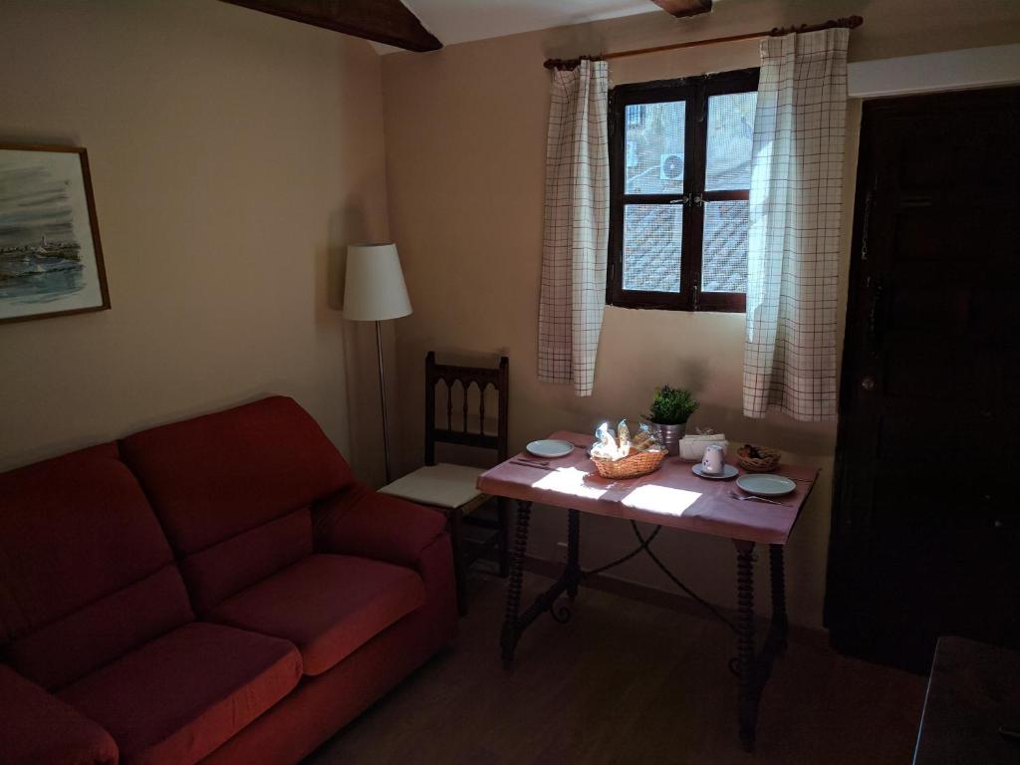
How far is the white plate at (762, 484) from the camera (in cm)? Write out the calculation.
Endpoints: (736, 483), (796, 486)
True size ≈ 21.2 cm
Size in pixels = √((796 − 736)² + (486 − 483)²) = 60 px
Focal length ≈ 750 px
Depth = focal length × true size / size in pixels = 750 × 21.2 / 60 = 265.0 cm
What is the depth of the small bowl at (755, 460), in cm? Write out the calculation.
Endpoints: (736, 455), (780, 465)
True size ≈ 16.9 cm
Size in pixels = √((780 − 736)² + (465 − 455)²) = 45 px
Depth = focal length × true size / size in pixels = 750 × 16.9 / 45 = 281.7 cm
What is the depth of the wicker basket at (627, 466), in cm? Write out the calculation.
Endpoints: (593, 469), (664, 458)
True size ≈ 26.3 cm
Size in pixels = √((664 − 593)² + (469 − 458)²) = 72 px
Depth = focal length × true size / size in pixels = 750 × 26.3 / 72 = 274.0 cm
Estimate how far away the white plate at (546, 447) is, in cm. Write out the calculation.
Endpoints: (525, 448), (573, 448)
True size ≈ 19.9 cm
Size in pixels = 573 − 525 = 48 px
Depth = focal length × true size / size in pixels = 750 × 19.9 / 48 = 310.9 cm
